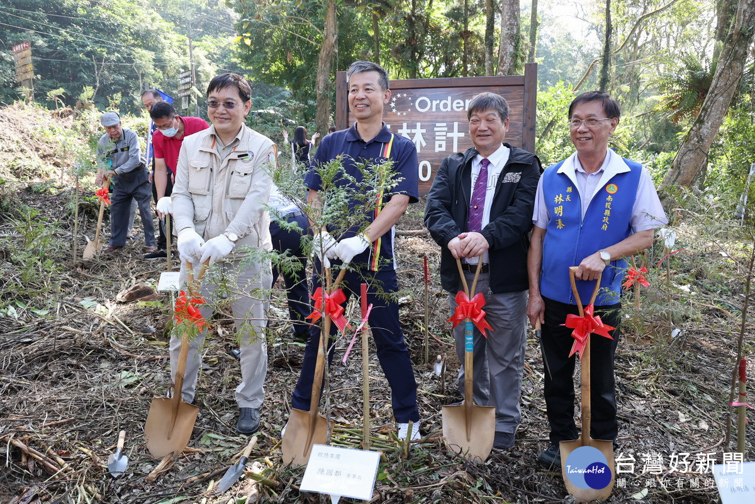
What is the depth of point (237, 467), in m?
2.329
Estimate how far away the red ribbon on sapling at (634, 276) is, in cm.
298.2
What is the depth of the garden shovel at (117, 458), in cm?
247.7
